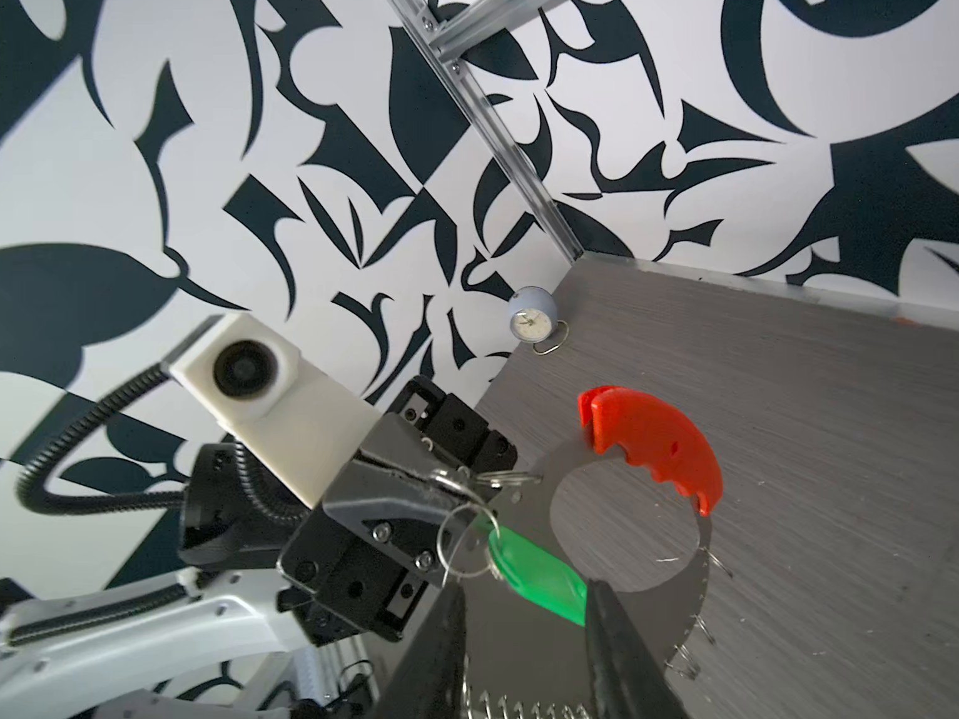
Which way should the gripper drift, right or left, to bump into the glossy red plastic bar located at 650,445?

Right

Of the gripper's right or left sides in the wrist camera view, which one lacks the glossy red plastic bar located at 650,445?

Left

